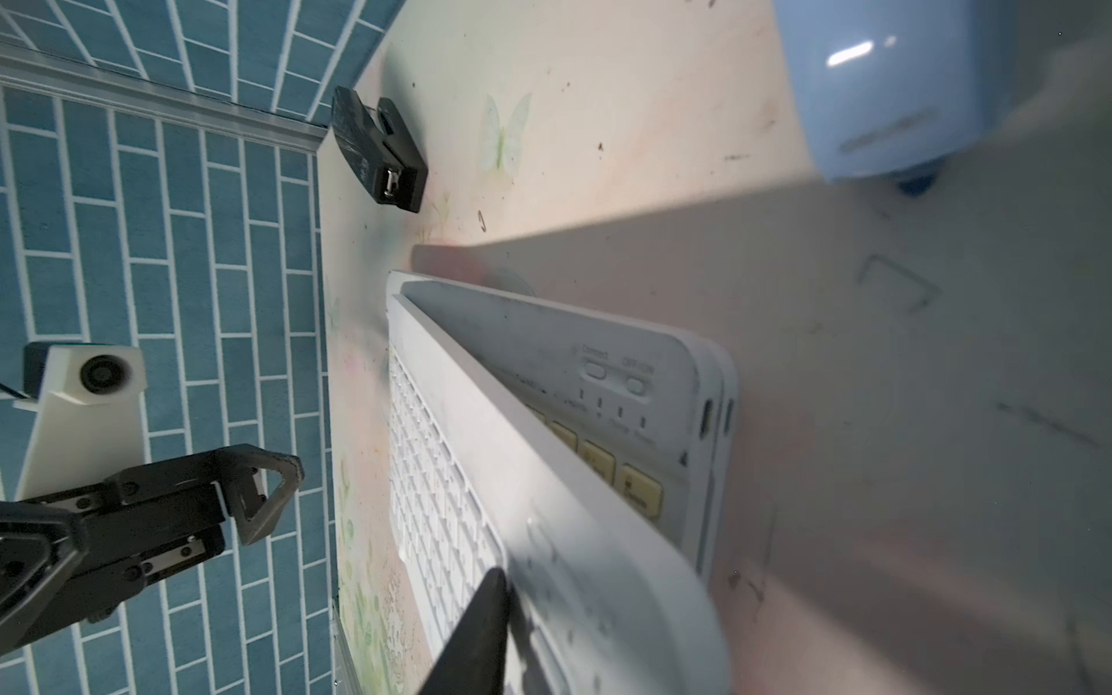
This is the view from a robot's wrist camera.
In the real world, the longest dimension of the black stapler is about 9.9 centimetres.
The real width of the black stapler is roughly 4.5 centimetres.
